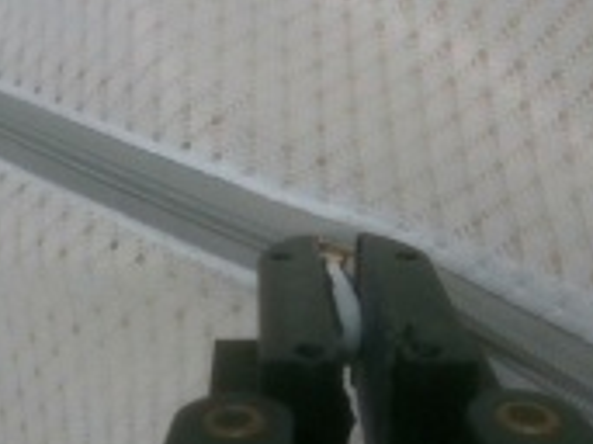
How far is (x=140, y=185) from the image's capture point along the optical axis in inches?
6.89

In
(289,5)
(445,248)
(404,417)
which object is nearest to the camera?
(404,417)

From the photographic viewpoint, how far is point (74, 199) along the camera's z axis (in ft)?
0.59

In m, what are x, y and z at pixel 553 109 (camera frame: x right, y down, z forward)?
(0.049, -0.022, 0.147)

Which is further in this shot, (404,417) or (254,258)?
(254,258)

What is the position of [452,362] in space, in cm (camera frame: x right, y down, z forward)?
(1.5, 1.4, 7.5)

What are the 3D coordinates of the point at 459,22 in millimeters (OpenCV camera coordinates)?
(33, -41, 158)

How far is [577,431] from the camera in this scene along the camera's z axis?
68 mm

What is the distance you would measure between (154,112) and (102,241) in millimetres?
33

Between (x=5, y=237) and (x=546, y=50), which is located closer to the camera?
(x=546, y=50)

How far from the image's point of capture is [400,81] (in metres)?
0.16

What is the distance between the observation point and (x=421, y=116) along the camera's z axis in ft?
0.51

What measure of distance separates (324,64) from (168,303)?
0.206 feet

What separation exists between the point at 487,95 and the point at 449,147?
0.01 meters

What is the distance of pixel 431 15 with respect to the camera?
16.0cm

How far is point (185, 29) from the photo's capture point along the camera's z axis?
7.16 inches

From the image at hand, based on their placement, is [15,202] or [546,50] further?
[15,202]

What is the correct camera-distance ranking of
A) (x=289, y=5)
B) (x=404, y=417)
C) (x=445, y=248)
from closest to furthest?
(x=404, y=417) < (x=445, y=248) < (x=289, y=5)

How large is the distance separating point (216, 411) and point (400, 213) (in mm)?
89

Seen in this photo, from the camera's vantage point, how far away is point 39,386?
0.572 feet

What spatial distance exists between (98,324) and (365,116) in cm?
7.6

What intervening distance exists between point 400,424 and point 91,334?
0.365ft

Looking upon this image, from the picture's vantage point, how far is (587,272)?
0.13m
